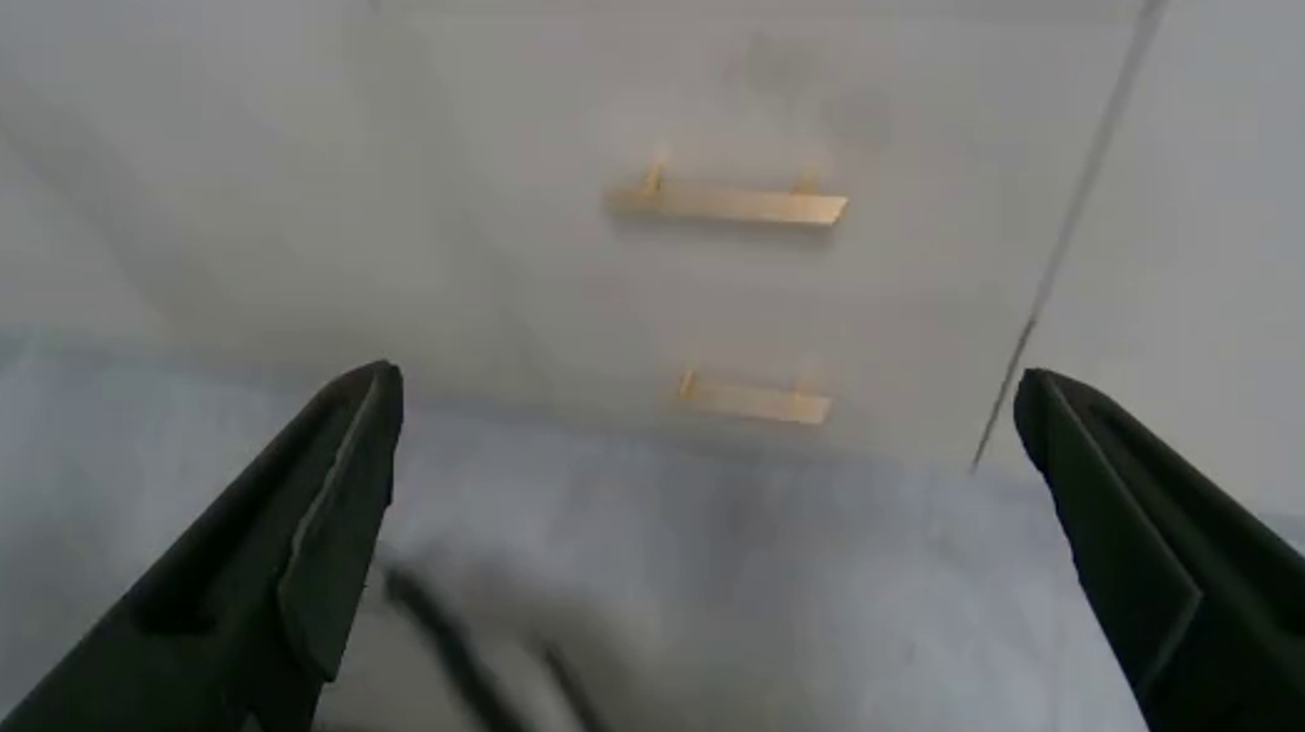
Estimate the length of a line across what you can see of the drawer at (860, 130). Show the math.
True span ≈ 40.1 cm
Endpoints: (432, 130), (1092, 130)
Span in the image = 1092 - 432 = 660 px
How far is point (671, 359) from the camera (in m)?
0.71
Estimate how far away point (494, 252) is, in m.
0.65
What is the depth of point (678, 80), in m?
0.47
